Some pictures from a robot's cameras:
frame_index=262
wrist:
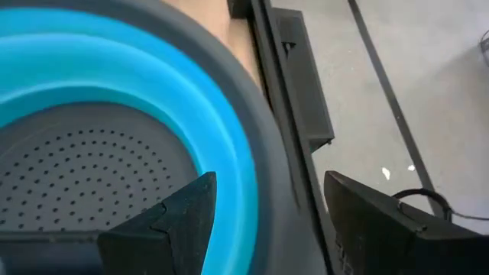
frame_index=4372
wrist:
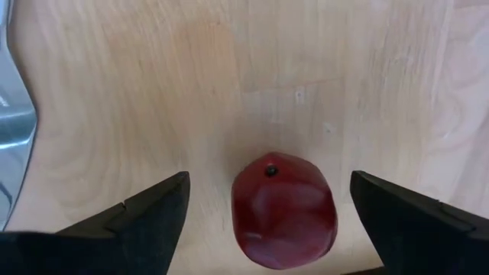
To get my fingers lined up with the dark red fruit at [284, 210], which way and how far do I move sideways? Right 5 mm.
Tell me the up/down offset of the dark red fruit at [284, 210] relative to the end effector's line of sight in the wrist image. Down 5 mm.
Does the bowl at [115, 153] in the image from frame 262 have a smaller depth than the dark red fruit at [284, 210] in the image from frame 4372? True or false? False.
